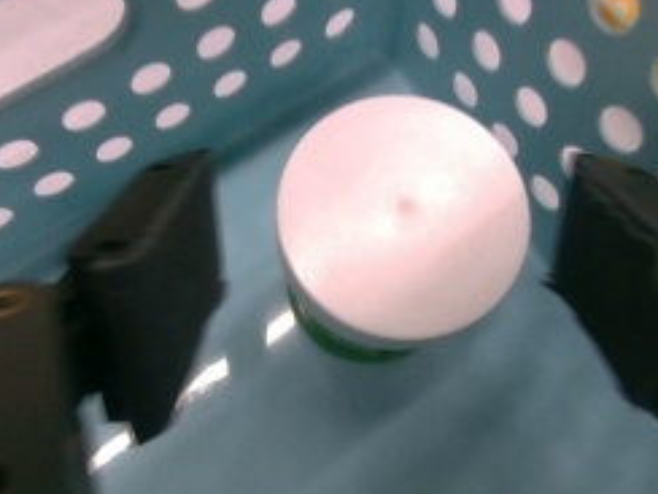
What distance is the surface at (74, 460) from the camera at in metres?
Depth: 0.053 m.
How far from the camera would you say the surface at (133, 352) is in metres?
Somewhere near 0.076 m.
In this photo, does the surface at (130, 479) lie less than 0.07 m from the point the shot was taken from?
no
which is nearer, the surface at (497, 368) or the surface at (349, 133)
The surface at (349, 133).
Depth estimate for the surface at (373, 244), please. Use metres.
Estimated at 0.092 m.
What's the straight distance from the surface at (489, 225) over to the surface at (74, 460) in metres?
Close to 0.066 m.
